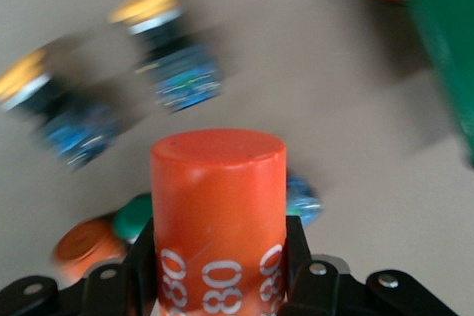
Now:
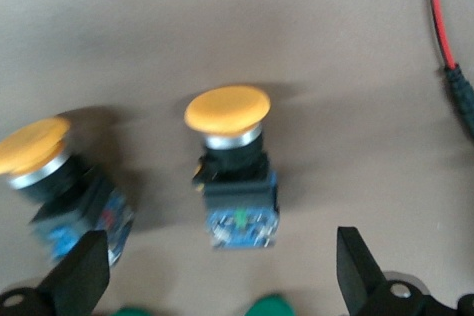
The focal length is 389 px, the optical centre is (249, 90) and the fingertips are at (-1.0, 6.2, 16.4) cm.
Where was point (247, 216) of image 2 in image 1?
[189, 77]
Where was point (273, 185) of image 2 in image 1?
[204, 49]
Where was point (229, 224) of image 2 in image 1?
[179, 88]
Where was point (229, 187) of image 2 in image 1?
[167, 58]
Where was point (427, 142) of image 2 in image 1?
out of view
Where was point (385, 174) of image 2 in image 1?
[283, 22]
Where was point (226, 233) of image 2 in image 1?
[179, 96]
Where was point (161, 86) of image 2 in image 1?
[99, 6]
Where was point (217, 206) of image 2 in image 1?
[165, 77]
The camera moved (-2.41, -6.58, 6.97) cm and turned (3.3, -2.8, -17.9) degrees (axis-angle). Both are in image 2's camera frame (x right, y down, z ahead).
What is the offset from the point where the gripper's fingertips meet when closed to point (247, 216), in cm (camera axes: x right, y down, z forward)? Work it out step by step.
Match in image 1: (189, 77)
Lens distortion: small
Without the rotation = (189, 77) rotated by (-3.3, 2.8, 17.9) degrees = (211, 84)
Shift in y = 84 - 216 = -132 px
Pixels from centre = 84 - 90 = -6 px
Depth = (focal length · move down - pixels from centre · move ahead) / shift = (389 · (-6.58) - (-6) · 6.97) / (-132) = (-2559.62 - (-41.82)) / (-132) = -2517.8 / (-132) = 19.1 cm
Right of the camera = (x - centre x) · depth / focal length = (247 - 249) · 19.1 / 389 = -0.1 cm
Down from the camera = (y - centre y) · depth / focal length = (216 - 90) · 19.1 / 389 = 6.2 cm
From the fingertips = (right, down, depth) - fingertips = (-0.1, 6.2, 19.1) - (-1.0, 6.2, 16.4) = (0.9, 0.0, 2.7) cm
Would closing now pinch that exact spot? no
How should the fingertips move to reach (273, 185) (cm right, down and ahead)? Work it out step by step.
Match in image 1: (204, 49)
Lens distortion: small
Without the rotation = (204, 49) rotated by (-3.3, 2.8, 17.9) degrees = (234, 63)
Shift in y = 63 - 185 = -122 px
Pixels from centre = 63 - 90 = -27 px
Depth = (focal length · move down - pixels from centre · move ahead) / shift = (389 · (-6.58) - (-27) · 6.97) / (-122) = (-2559.62 - (-188.19)) / (-122) = -2371.43 / (-122) = 19.4 cm
Right of the camera = (x - centre x) · depth / focal length = (273 - 249) · 19.4 / 389 = 1.2 cm
Down from the camera = (y - centre y) · depth / focal length = (185 - 90) · 19.4 / 389 = 4.7 cm
From the fingertips = (right, down, depth) - fingertips = (1.2, 4.7, 19.4) - (-1.0, 6.2, 16.4) = (2.2, -1.5, 3.0) cm
Would closing now pinch that exact spot? no
